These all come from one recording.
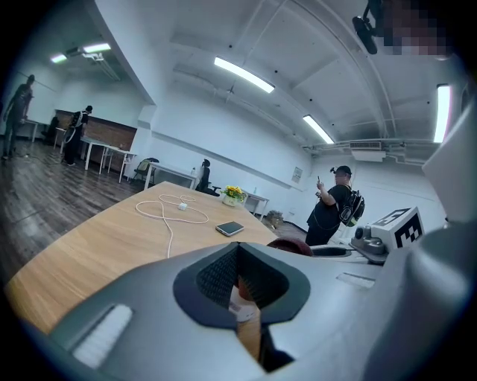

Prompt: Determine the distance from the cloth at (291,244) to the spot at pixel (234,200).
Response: roughly 2.7 feet

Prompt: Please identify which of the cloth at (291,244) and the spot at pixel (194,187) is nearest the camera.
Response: That's the cloth at (291,244).

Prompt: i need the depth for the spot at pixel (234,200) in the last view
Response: The depth is 3.2 feet.

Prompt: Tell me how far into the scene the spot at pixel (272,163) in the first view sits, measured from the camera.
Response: Around 11.9 feet.

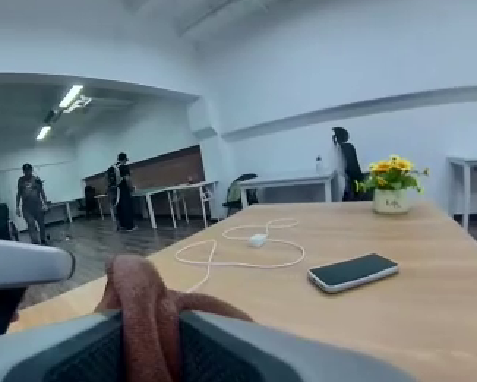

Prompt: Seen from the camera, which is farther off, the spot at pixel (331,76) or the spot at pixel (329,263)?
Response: The spot at pixel (331,76) is the more distant one.

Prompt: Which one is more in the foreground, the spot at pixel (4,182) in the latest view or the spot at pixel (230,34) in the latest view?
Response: Should be the spot at pixel (230,34) in the latest view.

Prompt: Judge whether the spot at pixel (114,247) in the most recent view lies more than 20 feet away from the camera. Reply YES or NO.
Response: NO.

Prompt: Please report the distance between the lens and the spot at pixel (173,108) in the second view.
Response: It's roughly 12.8 feet from the lens.

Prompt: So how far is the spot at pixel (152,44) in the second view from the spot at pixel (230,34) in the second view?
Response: Close to 4.0 feet.

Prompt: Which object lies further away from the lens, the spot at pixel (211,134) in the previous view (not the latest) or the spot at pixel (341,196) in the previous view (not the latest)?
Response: I think the spot at pixel (211,134) in the previous view (not the latest).

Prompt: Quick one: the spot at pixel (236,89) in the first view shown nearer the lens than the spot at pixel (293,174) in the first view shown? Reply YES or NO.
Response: YES.

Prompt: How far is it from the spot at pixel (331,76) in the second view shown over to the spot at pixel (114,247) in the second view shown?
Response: That's roughly 12.4 feet.

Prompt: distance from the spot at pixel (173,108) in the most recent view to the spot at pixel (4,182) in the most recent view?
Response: My estimate is 16.1 feet.

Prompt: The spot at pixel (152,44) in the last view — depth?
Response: Around 8.3 feet.

